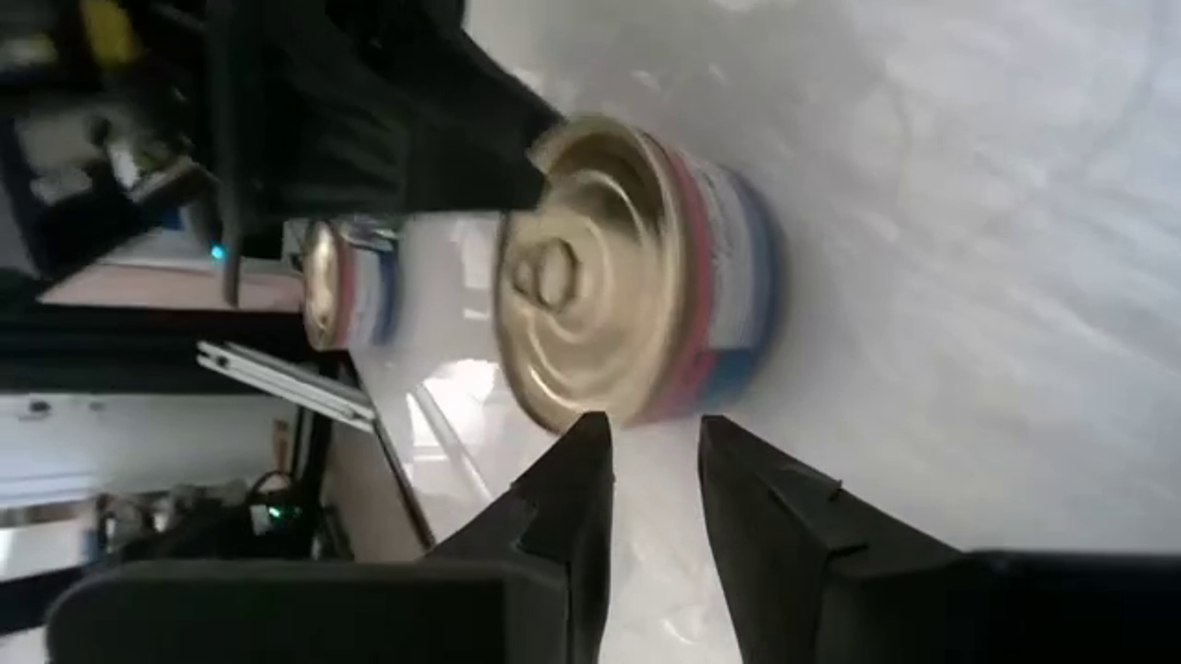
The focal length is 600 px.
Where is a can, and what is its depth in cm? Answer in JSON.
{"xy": [619, 275], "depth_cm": 15.0}
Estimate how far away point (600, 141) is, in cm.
16.0
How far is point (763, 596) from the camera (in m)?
0.08
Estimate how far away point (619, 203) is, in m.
0.15
